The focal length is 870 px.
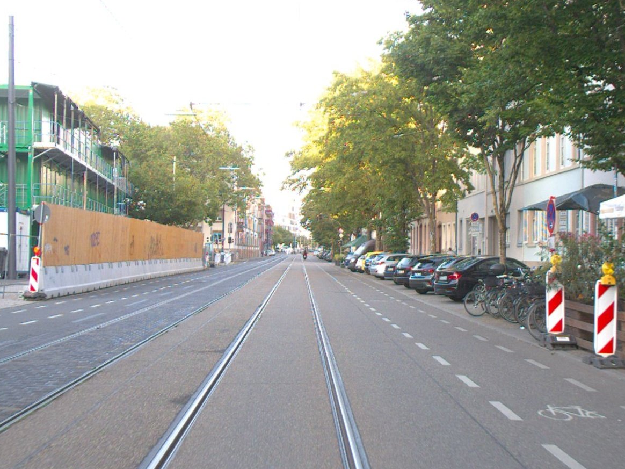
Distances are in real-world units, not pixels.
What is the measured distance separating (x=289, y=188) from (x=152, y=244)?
17.9 metres

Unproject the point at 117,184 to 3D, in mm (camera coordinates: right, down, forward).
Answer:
(-14382, -3552, 64046)

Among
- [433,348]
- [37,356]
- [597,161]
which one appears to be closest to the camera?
[37,356]

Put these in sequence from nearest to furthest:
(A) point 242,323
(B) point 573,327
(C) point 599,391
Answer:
1. (C) point 599,391
2. (B) point 573,327
3. (A) point 242,323

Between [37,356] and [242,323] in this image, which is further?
[242,323]

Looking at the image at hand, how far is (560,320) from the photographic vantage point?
591 inches

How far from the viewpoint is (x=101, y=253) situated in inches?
1423

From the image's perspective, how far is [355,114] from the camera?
39814 millimetres

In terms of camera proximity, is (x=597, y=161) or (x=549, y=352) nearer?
(x=549, y=352)

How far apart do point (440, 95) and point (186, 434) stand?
22273 mm

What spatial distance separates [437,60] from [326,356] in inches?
579

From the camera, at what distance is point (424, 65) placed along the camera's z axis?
26.8 m

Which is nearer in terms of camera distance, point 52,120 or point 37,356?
point 37,356

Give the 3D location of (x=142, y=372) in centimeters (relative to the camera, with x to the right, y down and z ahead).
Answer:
(-216, 166, 1096)

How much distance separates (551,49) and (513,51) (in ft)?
3.60

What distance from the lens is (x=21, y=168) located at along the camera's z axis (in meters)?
43.5

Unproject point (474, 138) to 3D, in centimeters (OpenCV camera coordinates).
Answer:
(516, -291, 2761)

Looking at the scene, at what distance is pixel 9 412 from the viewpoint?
8275 millimetres

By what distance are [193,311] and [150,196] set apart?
186ft

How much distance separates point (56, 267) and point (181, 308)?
8527 millimetres

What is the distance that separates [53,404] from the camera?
8.89 meters

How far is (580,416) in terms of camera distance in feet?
27.3

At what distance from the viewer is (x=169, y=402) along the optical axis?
8805 mm
